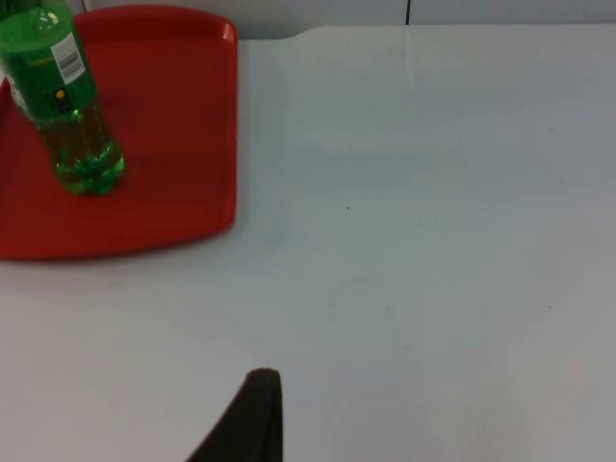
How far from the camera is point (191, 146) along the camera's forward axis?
58.8 cm

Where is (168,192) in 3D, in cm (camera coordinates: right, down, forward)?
(-12.9, -5.2, 54.8)

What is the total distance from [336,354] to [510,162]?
0.267m

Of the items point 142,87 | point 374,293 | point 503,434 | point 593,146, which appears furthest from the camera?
point 142,87

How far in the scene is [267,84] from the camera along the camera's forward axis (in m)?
0.655

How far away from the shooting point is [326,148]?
1.916 ft

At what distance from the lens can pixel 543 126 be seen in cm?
59.3

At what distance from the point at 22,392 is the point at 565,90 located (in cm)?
58.5

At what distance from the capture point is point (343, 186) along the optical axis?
54.9cm

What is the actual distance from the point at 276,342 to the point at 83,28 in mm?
487

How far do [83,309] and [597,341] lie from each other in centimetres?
39.5

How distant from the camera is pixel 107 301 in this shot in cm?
47.5

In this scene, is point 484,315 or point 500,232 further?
point 500,232

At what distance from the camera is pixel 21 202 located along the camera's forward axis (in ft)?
1.792

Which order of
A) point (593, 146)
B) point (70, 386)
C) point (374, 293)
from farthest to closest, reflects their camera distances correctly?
point (593, 146) > point (374, 293) > point (70, 386)

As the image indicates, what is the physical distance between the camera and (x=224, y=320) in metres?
0.460

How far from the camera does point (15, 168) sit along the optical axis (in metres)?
0.575

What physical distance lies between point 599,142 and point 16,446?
56.2 cm

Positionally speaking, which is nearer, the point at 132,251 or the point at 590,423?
the point at 590,423

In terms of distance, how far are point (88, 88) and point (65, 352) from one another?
0.696 feet

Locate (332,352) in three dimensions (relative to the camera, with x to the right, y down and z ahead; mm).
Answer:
(19, 79, 438)

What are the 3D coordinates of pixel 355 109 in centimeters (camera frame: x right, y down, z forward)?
(5.2, -14.7, 62.2)

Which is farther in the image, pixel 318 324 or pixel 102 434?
pixel 318 324
